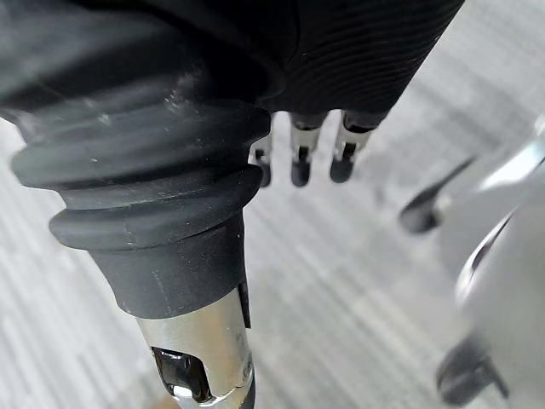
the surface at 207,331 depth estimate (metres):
0.082
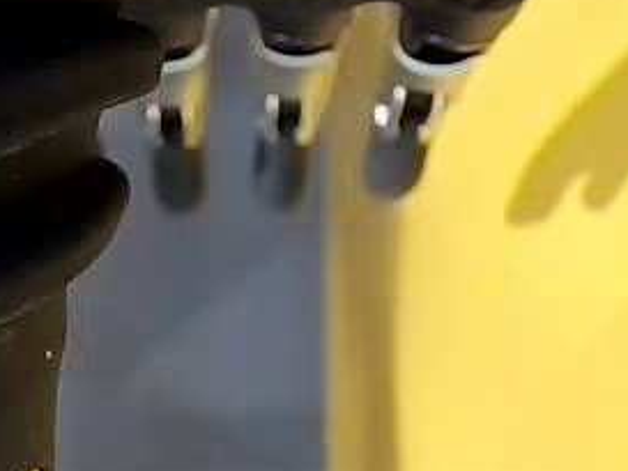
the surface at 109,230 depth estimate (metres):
0.076
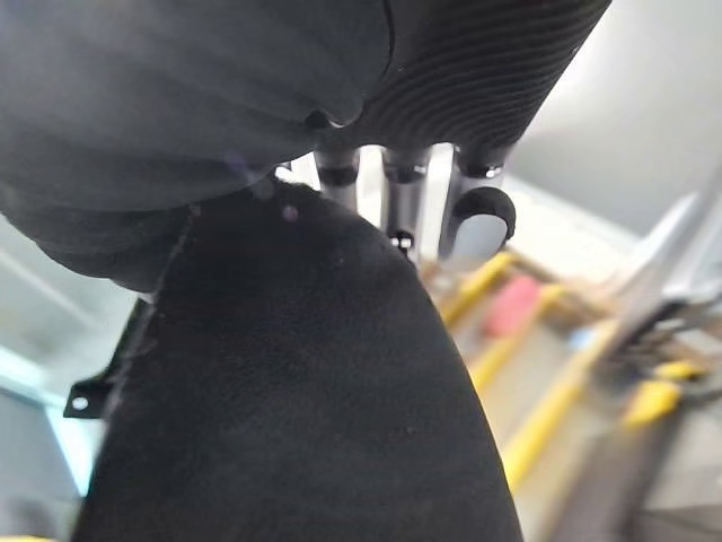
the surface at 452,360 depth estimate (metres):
0.087
